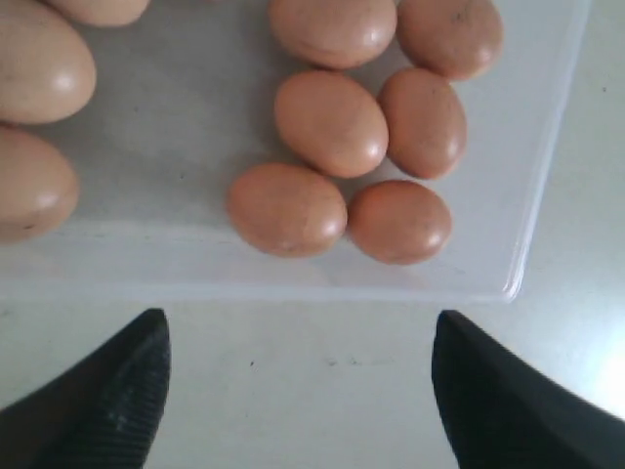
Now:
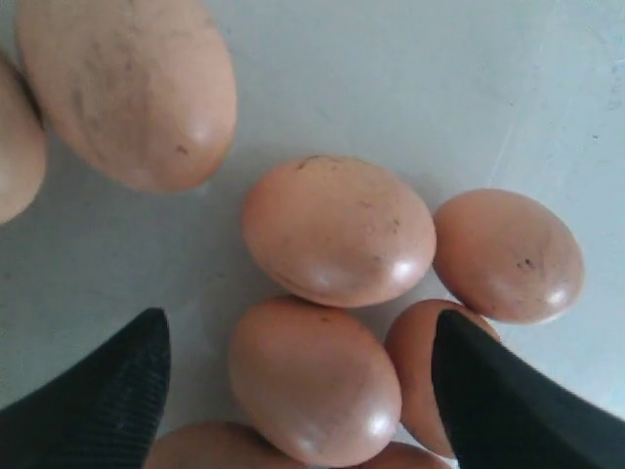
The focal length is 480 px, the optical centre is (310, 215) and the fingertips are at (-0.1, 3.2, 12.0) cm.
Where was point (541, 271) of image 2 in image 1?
[468, 22]
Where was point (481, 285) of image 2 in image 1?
[430, 45]
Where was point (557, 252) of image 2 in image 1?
[478, 7]
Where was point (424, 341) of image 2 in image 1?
[399, 92]
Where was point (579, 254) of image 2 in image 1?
[496, 15]
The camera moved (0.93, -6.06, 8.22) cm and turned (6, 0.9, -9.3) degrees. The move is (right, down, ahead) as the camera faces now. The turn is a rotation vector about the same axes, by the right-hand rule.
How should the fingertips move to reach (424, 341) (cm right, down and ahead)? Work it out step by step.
Match in image 1: (399, 92)
Lens distortion: small
With the camera's turn undone = (399, 92) rotated by (-6, -0.9, 9.3) degrees = (404, 159)
Parallax in y = 159 - 341 = -182 px
Pixels from centre = 159 - 215 = -56 px
Depth = (focal length * move down - pixels from centre * move ahead) / parallax = (480 * (-6.06) - (-56) * 8.22) / (-182) = (-2908.8 - (-460.32)) / (-182) = -2448.48 / (-182) = 13.5 cm
Right of the camera = (x - centre x) * depth / focal length = (424 - 310) * 13.5 / 480 = 3.2 cm
Down from the camera = (y - centre y) * depth / focal length = (341 - 215) * 13.5 / 480 = 3.5 cm
Offset = (right, down, depth) - fingertips = (3.2, 3.5, 13.5) - (-0.1, 3.2, 12.0) = (3.3, 0.3, 1.5) cm
Between the fingers? maybe
